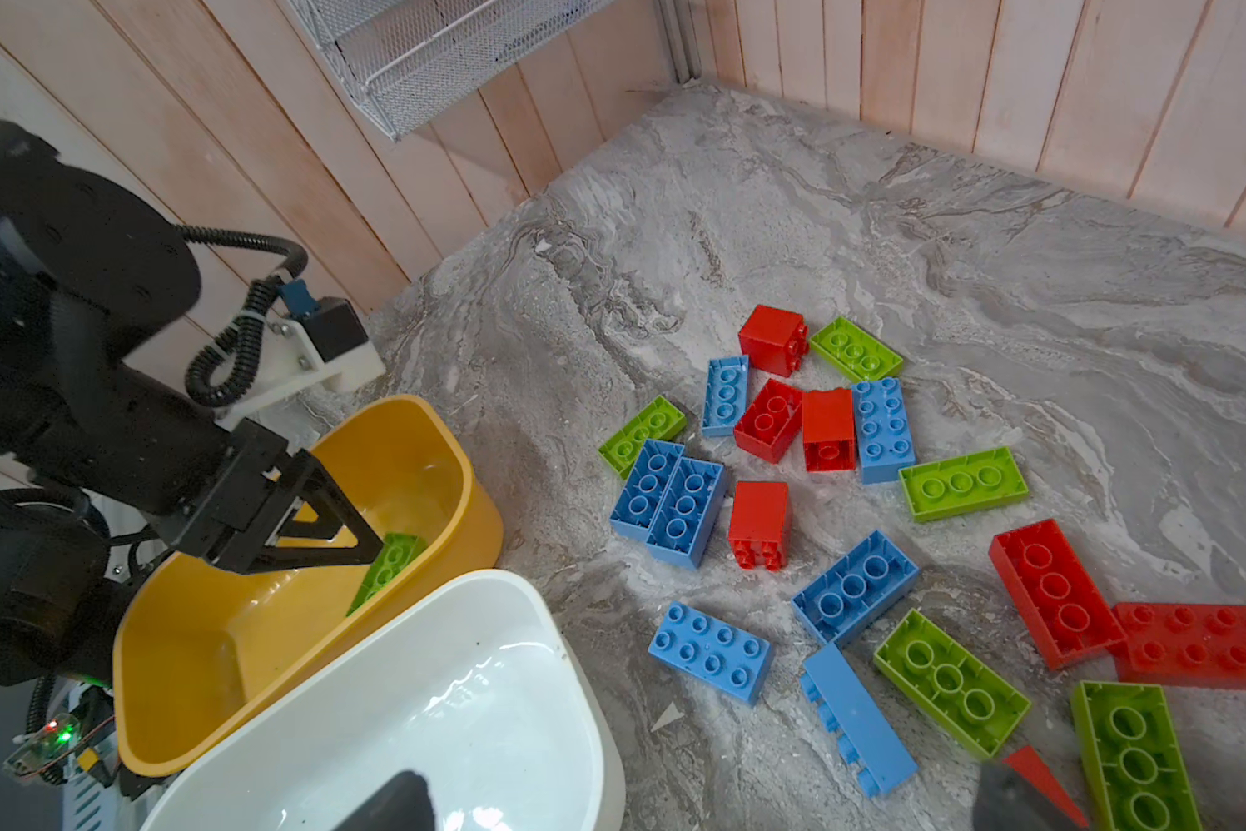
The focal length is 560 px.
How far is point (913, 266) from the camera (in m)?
0.450
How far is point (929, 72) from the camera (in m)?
0.525
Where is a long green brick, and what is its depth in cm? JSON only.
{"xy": [971, 482], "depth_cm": 32.8}
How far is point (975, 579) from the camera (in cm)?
31.1
